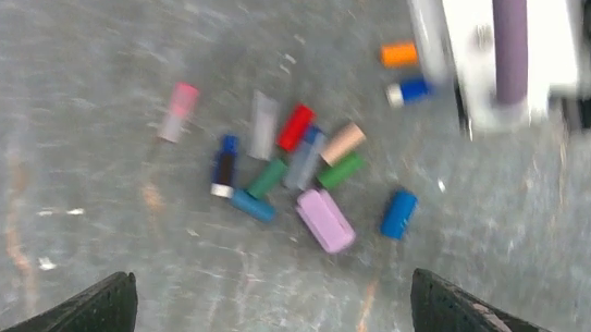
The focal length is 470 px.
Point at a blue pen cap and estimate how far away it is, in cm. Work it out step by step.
Location: (404, 204)
Opposite edges: (389, 236), (409, 190)
Span in pixels = √((409 - 389)² + (236 - 190)²) = 50 px
Actual span ≈ 3.3 cm
Depth = focal length × actual span / span in pixels = 470 × 3.3 / 50 = 31.0 cm
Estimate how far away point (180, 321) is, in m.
0.347
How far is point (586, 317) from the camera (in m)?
0.329
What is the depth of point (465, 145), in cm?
31.2
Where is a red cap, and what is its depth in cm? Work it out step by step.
Location: (295, 128)
Opposite edges: (283, 148), (307, 107)
Span in pixels = √((307 - 283)² + (148 - 107)²) = 48 px
Actual span ≈ 3.1 cm
Depth = focal length × actual span / span in pixels = 470 × 3.1 / 48 = 30.4 cm
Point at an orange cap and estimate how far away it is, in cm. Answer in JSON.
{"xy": [397, 52], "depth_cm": 30.2}
